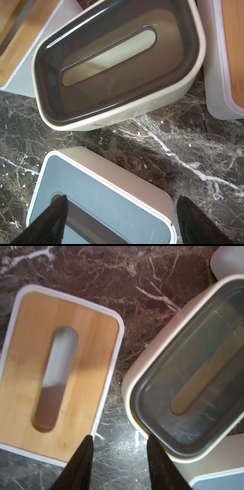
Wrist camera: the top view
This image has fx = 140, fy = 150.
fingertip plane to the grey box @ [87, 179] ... 5.7 centimeters
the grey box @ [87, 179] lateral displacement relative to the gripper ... left by 4.1 centimeters
